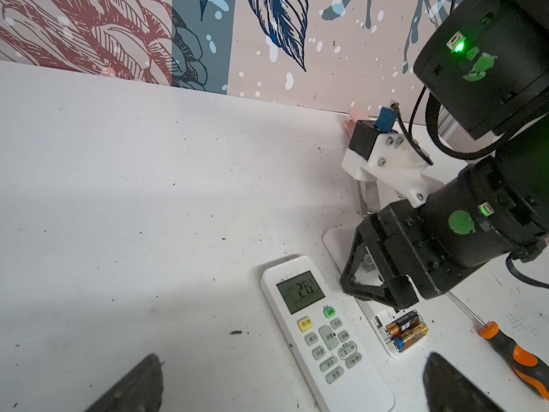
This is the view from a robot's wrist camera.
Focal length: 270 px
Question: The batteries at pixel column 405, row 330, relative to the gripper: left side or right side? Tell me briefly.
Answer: Right!

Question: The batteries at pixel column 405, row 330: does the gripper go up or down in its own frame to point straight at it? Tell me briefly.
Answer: Shift down.

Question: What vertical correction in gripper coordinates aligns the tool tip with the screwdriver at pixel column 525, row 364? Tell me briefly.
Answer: Move the gripper 6.0 inches down.

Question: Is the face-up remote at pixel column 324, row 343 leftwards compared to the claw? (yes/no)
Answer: no

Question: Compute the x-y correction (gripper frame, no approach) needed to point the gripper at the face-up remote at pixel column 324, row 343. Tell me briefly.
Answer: It's 1.1 inches right and 3.6 inches down.

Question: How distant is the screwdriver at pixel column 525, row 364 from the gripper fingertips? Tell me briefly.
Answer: approx 11.7 inches

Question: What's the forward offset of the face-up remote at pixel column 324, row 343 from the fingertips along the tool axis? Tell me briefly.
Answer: 3.2 inches along the approach axis.

